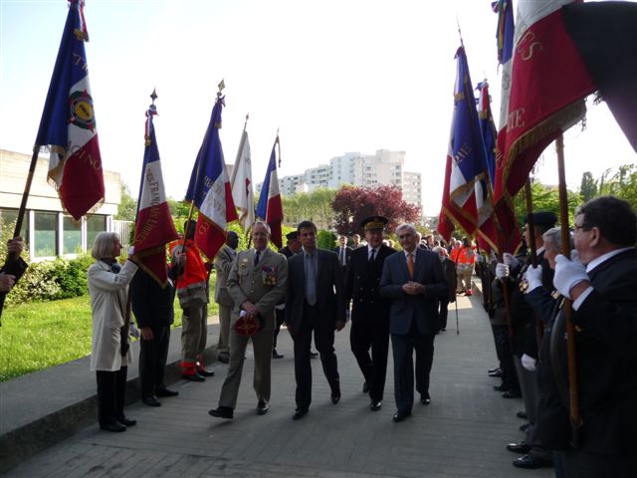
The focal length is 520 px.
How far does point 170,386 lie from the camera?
7.16 m

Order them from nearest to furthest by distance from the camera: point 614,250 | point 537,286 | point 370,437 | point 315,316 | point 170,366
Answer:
point 614,250, point 537,286, point 370,437, point 315,316, point 170,366

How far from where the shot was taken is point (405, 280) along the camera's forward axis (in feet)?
19.7

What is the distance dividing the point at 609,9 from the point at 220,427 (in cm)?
488

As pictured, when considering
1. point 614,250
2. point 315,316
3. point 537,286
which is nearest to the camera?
point 614,250

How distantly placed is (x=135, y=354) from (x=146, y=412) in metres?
2.15

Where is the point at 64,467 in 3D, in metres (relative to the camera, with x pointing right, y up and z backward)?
(-2.19, -1.97, -4.50)

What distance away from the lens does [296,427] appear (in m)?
5.44

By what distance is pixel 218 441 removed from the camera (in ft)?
16.5

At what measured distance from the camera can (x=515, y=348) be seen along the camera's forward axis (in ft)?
15.8

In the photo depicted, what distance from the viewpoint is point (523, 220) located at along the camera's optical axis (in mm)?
15180

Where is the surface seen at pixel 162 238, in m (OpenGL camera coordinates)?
(-1.75, 0.01, -5.86)

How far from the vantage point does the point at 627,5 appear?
2.62 m

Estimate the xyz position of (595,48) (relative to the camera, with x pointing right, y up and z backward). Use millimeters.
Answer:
(1453, 999, -2738)

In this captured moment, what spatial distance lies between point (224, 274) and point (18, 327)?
220 inches

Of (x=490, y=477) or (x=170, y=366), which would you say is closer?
(x=490, y=477)

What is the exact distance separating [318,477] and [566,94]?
11.0 ft

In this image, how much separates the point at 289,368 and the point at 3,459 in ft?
14.1

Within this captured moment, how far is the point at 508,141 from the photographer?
320 centimetres

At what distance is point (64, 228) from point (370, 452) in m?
21.8

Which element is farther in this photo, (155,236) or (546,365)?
(155,236)

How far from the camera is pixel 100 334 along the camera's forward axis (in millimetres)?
5203

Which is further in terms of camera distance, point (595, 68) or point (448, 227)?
point (448, 227)
